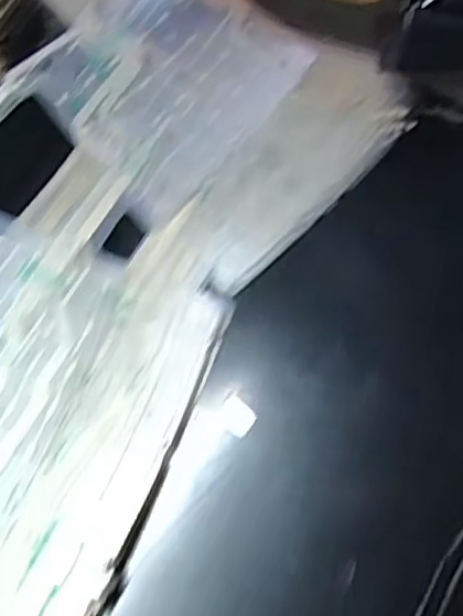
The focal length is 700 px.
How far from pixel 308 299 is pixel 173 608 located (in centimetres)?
13.9

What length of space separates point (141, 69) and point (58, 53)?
4.2 centimetres

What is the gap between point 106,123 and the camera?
0.327 metres

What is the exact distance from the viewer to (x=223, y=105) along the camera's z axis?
0.346 m

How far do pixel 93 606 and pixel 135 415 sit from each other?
0.229 ft

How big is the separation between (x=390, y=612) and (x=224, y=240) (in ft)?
0.528

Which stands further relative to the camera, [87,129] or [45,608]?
[87,129]

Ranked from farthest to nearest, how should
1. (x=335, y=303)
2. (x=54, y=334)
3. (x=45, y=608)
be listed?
(x=335, y=303) → (x=54, y=334) → (x=45, y=608)

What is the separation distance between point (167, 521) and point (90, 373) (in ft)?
0.217

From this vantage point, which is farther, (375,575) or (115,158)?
(115,158)

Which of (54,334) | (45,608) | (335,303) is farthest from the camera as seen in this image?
(335,303)

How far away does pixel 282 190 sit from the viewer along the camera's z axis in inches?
13.46

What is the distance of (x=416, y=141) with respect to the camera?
0.362 metres

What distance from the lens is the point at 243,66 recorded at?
0.351 metres

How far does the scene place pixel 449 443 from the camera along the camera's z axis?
312mm

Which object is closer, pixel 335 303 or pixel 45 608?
pixel 45 608

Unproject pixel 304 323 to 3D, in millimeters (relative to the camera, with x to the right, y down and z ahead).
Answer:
(33, 5, 333)

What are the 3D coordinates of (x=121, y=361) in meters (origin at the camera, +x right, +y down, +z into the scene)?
(-0.049, 0.022, 0.314)

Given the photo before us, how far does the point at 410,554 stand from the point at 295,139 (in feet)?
0.617

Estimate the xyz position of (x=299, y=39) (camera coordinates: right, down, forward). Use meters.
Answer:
(0.038, -0.146, 0.364)

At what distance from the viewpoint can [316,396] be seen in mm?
320

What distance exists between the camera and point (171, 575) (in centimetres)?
29.0

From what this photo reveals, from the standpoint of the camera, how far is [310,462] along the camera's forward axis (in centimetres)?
30.7
